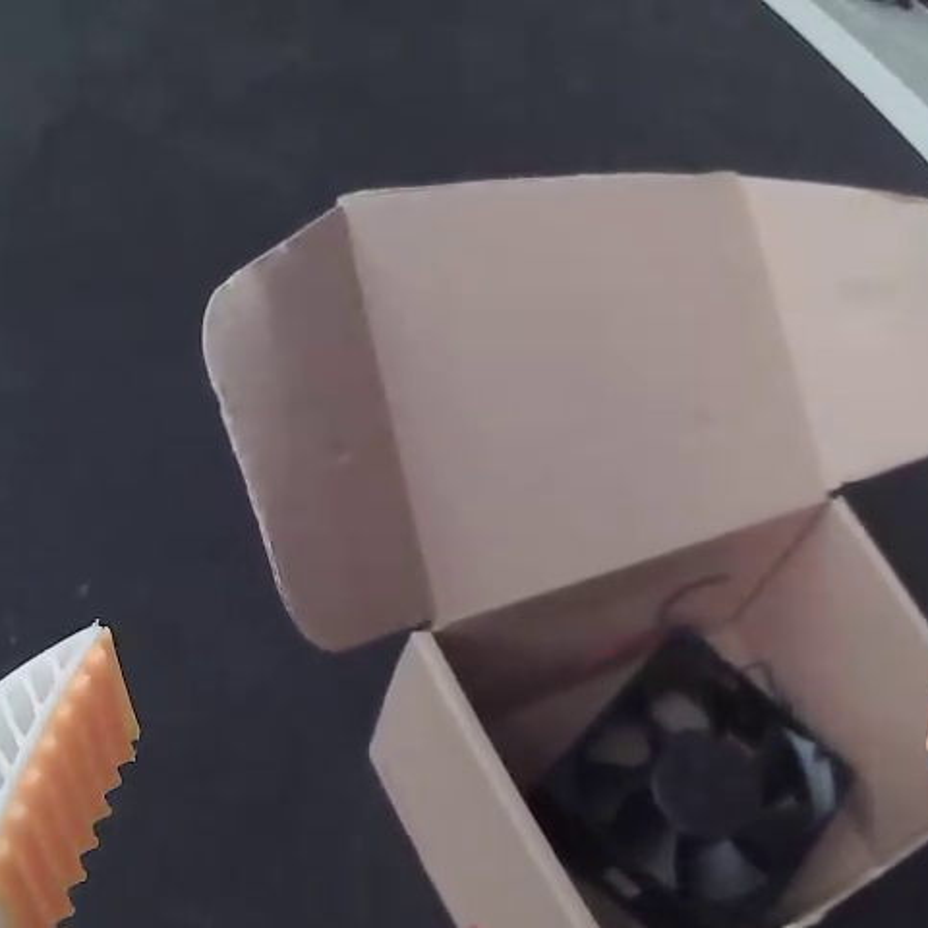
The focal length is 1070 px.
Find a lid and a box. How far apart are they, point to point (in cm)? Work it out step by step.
Lid: at (507, 391), depth ≈ 31.9 cm
Box: at (538, 414), depth ≈ 32.4 cm
Difference in the image plane ≈ 1.1 cm
Depth difference = 32.4 - 31.9 = 0.5 cm
Total distance = sqrt(difference in the image plane^2 + depth difference^2) = sqrt(1.1^2 + 0.5^2) = 1.2 cm
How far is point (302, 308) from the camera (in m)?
0.259
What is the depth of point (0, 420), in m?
0.400
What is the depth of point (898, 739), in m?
0.368
